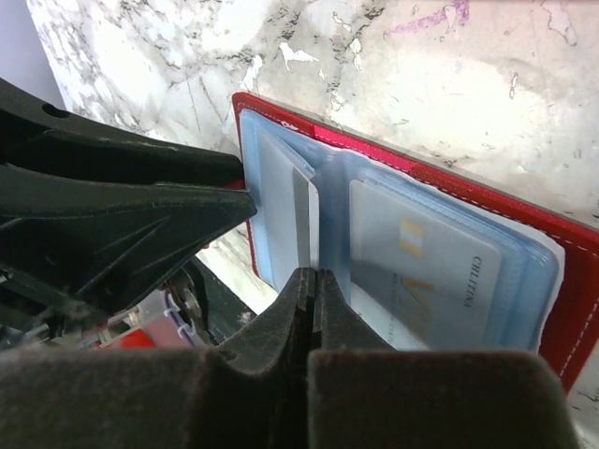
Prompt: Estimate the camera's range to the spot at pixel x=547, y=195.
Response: 9.0 cm

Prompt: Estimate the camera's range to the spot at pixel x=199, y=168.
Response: 19.3 cm

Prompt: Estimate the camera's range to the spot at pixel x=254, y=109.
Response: 17.4 cm

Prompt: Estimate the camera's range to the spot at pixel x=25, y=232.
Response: 15.3 cm

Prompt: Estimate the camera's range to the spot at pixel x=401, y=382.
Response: 3.1 cm

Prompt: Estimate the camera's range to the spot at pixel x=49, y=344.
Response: 17.1 cm

